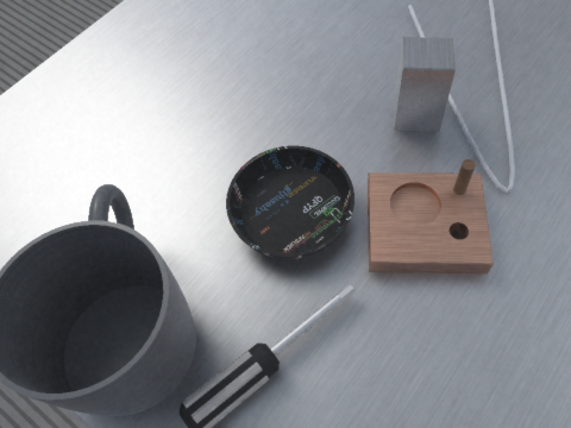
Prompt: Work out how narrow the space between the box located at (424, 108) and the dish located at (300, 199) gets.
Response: about 56 mm

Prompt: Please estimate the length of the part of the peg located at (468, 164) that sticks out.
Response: about 28 mm

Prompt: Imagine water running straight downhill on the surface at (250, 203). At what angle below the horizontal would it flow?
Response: about 0 degrees

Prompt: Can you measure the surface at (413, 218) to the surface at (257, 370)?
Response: about 132 mm

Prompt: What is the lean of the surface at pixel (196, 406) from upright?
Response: about 83 degrees

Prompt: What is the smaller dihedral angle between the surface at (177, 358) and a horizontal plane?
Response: about 86 degrees

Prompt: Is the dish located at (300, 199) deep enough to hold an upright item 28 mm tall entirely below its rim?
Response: no

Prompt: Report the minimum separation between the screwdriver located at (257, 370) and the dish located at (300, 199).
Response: about 26 mm

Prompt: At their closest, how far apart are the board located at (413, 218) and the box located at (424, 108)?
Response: about 44 mm

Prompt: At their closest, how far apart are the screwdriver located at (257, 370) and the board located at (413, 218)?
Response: about 17 mm

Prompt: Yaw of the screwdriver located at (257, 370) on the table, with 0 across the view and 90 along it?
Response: about 38 degrees

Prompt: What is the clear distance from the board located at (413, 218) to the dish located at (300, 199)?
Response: about 9 mm

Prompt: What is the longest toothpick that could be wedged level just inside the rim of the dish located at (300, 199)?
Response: about 76 mm

